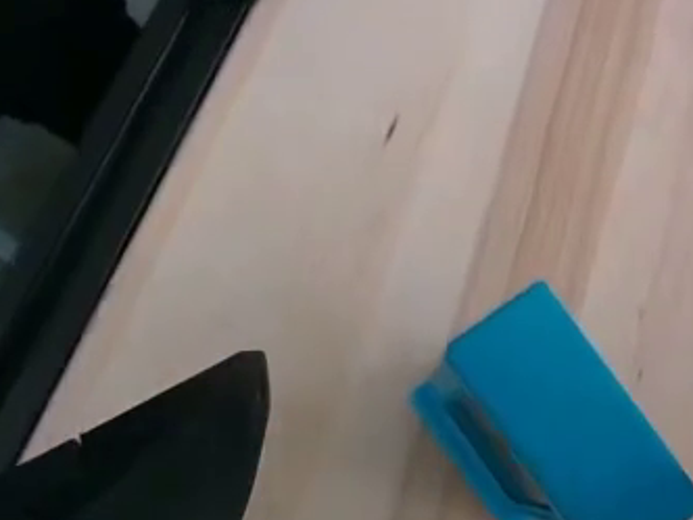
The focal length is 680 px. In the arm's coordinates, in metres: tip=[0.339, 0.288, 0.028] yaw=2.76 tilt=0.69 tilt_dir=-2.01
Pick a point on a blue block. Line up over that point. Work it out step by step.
Blue block: pixel (570, 431)
Spot straight below the gripper: (512, 391)
Offset right in the image ~ 0.003 m
Offset up in the image ~ -0.008 m
Image right, in the arm's axes = (cos(yaw), sin(yaw)) = (cos(2.76), sin(2.76)) = (-0.928, 0.372)
Image up, in the arm's axes = (-sin(yaw), cos(yaw)) = (-0.372, -0.928)
Move = offset right * image right + offset up * image up = 0.003 * (-0.928, 0.372) + (-0.008) * (-0.372, -0.928) = (0.000, 0.009) m
Goal = tip + move = (0.339, 0.288) + (0.000, 0.009) = (0.339, 0.297) m
Distance to move = sqrt(0.000**2 + 0.009**2) = 0.009 m
Lined up to begin with (within 0.02 m)? 0.009 < 0.02, so yes
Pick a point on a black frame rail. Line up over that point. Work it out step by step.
Black frame rail: pixel (94, 257)
Spot straight below the gripper: (512, 391)
Offset right in the image ~ -0.084 m
Offset up in the image ~ 0.033 m
Image right, in the arm's axes = (cos(yaw), sin(yaw)) = (cos(2.76), sin(2.76)) = (-0.928, 0.372)
Image up, in the arm's axes = (-sin(yaw), cos(yaw)) = (-0.372, -0.928)
Move = offset right * image right + offset up * image up = -0.084 * (-0.928, 0.372) + 0.033 * (-0.372, -0.928) = (0.066, -0.062) m
Goal = tip + move = (0.339, 0.288) + (0.066, -0.062) = (0.405, 0.226) m
Distance to move = sqrt(0.066**2 + (-0.062)**2) = 0.091 m
Lined up to begin with (within 0.02 m)? 0.091 >= 0.02, so no
